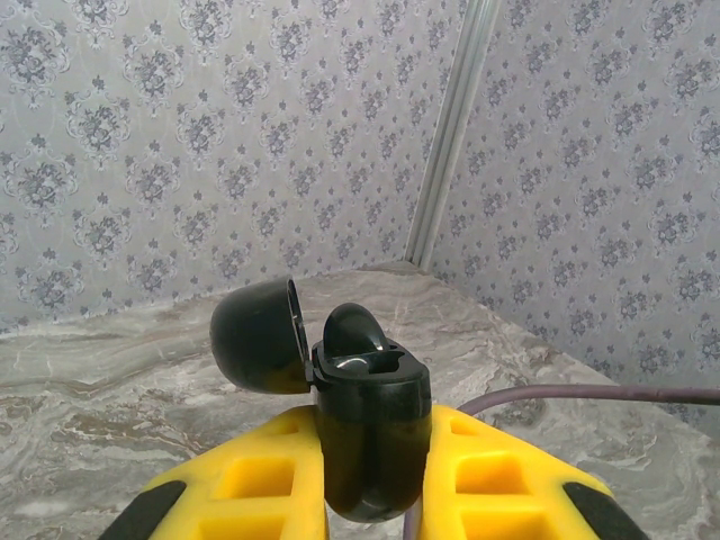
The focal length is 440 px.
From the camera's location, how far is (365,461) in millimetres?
72

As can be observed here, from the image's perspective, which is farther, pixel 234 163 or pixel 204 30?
pixel 234 163

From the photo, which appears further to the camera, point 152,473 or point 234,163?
point 234,163

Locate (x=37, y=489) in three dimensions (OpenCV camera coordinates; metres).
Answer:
(-0.256, 0.171, 0.341)

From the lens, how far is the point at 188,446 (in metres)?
0.41

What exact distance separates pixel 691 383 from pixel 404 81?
25.70 inches

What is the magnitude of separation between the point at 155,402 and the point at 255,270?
1.010ft

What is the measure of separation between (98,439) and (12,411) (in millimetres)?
88

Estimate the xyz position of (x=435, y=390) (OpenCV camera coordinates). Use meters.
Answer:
(0.088, 0.150, 0.550)

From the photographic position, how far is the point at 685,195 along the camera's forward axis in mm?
617

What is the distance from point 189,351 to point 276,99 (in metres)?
0.36

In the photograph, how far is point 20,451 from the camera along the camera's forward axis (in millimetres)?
366

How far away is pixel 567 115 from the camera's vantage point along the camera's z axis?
2.355 ft

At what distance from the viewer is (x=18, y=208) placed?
47.2 centimetres

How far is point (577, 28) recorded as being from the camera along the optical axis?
688 millimetres

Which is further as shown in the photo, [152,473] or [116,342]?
[116,342]

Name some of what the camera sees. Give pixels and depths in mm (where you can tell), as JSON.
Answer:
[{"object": "purple cable", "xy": [585, 394]}, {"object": "black charging case", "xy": [370, 405], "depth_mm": 71}]

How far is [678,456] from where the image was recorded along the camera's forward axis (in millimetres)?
527
